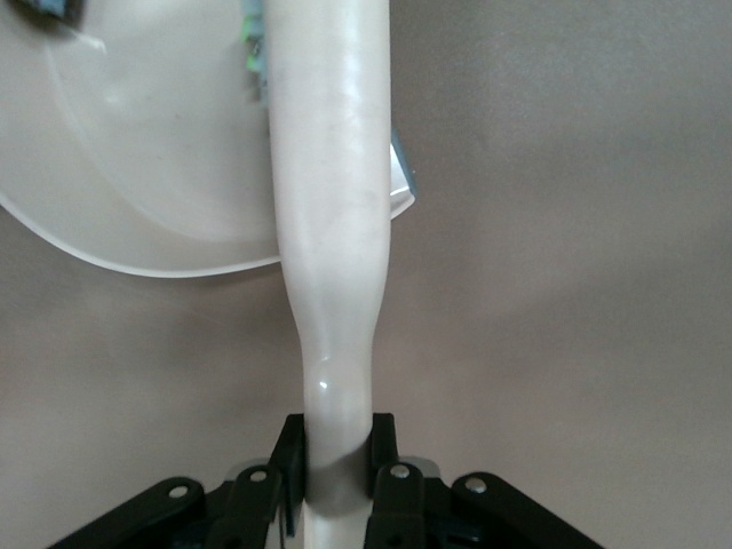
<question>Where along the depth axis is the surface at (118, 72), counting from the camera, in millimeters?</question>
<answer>215</answer>
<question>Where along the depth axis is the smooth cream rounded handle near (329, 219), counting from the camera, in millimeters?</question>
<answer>140</answer>
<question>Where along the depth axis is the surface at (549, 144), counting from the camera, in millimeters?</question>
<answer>216</answer>
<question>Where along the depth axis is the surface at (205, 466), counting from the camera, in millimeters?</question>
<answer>258</answer>
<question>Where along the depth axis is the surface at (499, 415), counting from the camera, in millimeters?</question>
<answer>243</answer>
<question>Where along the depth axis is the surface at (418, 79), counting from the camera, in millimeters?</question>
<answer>216</answer>
